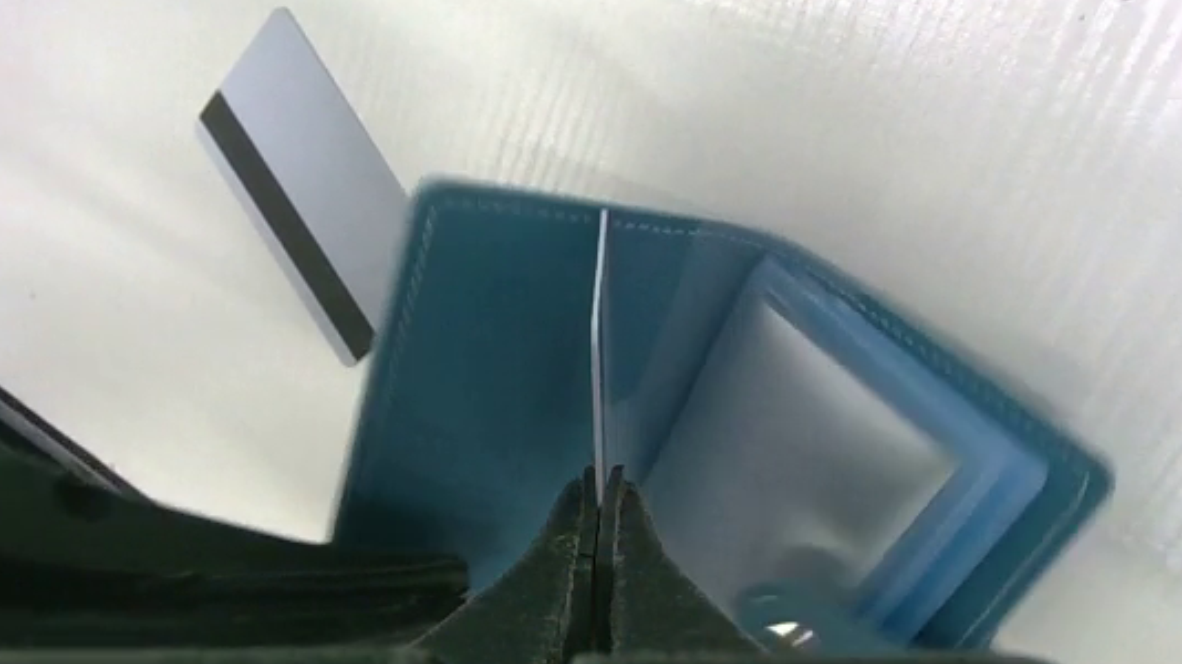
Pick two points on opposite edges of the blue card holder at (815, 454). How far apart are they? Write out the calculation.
Actual size ≈ 14.1 cm
Opposite edges: (372, 365), (1105, 493)
Size in the image = sqrt((1105 - 372)^2 + (493 - 365)^2) = 744 px
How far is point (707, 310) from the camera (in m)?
0.185
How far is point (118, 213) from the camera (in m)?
0.280
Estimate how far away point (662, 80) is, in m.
0.184
